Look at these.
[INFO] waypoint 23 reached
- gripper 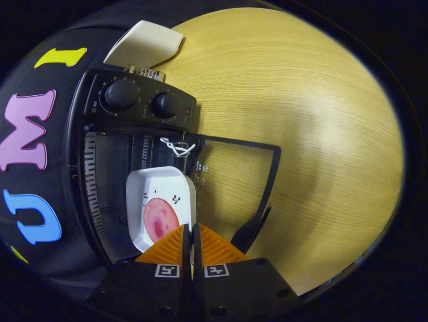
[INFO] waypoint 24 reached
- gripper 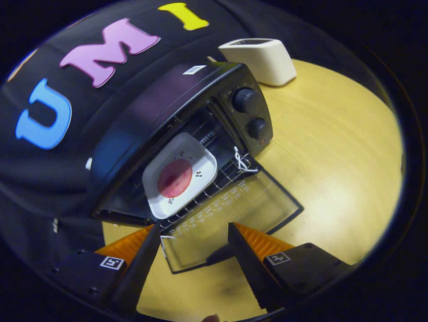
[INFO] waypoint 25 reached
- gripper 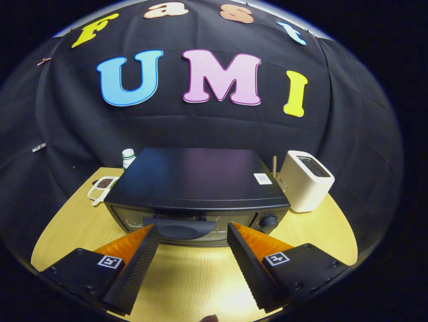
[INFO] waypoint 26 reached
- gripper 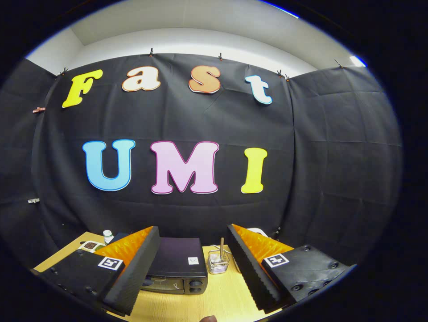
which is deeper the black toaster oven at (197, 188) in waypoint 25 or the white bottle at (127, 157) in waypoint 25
the white bottle
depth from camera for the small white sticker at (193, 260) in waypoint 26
roughly 328 millimetres
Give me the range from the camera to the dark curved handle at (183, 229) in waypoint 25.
roughly 186 millimetres
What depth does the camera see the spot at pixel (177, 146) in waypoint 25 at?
roughly 740 millimetres
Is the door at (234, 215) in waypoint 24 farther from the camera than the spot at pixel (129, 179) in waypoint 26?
no
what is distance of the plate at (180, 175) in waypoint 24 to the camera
roughly 248 millimetres
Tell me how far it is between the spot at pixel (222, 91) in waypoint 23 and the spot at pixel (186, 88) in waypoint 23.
roughly 86 millimetres
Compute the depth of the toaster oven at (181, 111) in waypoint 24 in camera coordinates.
roughly 144 millimetres
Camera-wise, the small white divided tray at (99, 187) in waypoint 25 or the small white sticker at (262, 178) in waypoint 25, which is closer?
the small white sticker
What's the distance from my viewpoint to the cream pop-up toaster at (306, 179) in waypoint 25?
roughly 373 millimetres
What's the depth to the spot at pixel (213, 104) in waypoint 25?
roughly 654 millimetres
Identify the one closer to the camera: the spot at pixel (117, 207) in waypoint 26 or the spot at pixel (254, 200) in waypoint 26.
the spot at pixel (117, 207) in waypoint 26
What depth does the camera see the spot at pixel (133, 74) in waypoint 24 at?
roughly 432 millimetres
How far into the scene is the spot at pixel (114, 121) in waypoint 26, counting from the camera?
roughly 652 millimetres
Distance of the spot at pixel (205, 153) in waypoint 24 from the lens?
roughly 241 millimetres
